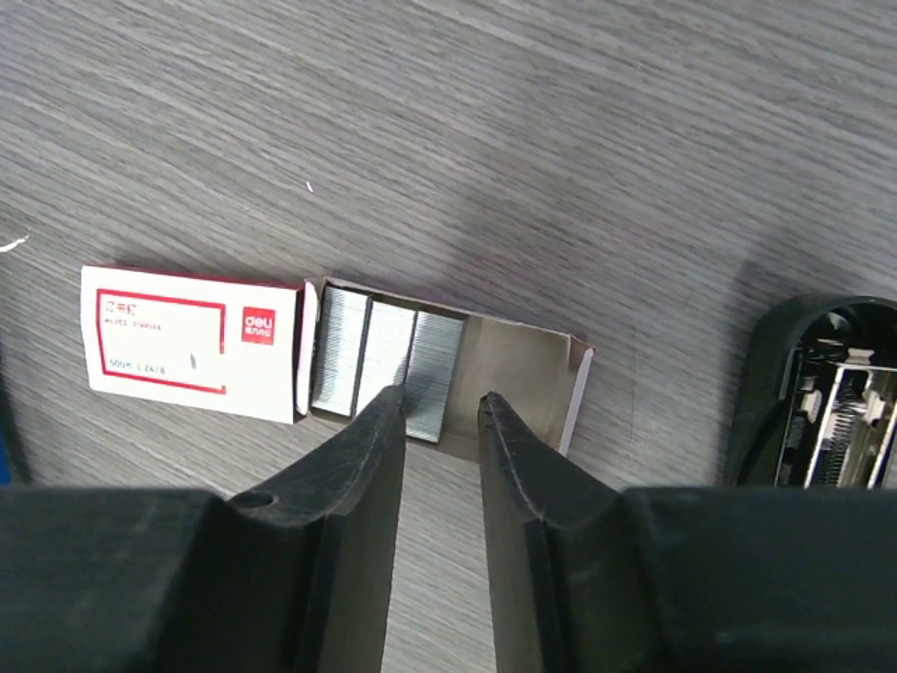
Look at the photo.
### Need to know: does aligning with the small red-and-white cardboard box at (x=219, y=344) require a leftward move of the jaws?
(A) No
(B) Yes
B

### Measured only along the gripper's pointing direction, how far away from the fingertips is the small red-and-white cardboard box at (x=219, y=344)?
1.4 cm

